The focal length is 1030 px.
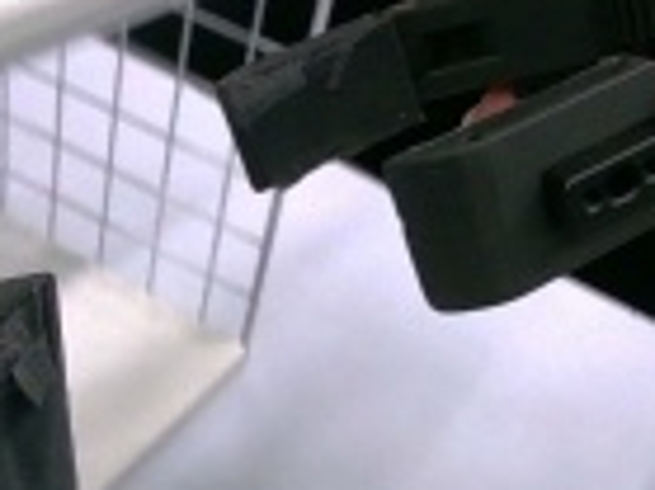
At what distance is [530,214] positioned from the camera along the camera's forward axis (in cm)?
13.5

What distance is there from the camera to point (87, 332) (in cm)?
40.5

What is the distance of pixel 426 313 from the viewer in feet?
1.599

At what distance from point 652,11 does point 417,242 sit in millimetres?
87

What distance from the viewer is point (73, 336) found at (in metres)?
0.402

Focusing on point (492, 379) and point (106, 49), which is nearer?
point (492, 379)

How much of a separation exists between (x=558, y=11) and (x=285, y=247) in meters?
0.313

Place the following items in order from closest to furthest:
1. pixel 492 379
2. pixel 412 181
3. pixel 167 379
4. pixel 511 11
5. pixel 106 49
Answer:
pixel 412 181 → pixel 511 11 → pixel 167 379 → pixel 492 379 → pixel 106 49

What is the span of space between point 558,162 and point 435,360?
33.2 cm

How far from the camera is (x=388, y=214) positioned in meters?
0.551

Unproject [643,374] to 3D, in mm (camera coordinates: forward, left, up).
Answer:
(486, -154, -63)

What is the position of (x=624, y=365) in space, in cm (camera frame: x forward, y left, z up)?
(49.0, -14.6, -5.9)

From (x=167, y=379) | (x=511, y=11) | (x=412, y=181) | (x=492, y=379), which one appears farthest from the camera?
(x=492, y=379)

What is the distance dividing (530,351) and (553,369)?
15mm

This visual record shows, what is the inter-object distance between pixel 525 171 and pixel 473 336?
0.356 metres

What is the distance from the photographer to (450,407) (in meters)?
0.437

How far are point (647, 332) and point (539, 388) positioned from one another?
9.1cm

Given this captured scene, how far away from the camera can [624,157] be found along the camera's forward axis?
135 millimetres

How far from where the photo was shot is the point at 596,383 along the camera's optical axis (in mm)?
474

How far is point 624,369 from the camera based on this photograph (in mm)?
485

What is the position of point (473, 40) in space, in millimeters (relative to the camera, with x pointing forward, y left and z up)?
(209, -30, 42)

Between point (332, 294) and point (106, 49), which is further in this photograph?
point (106, 49)
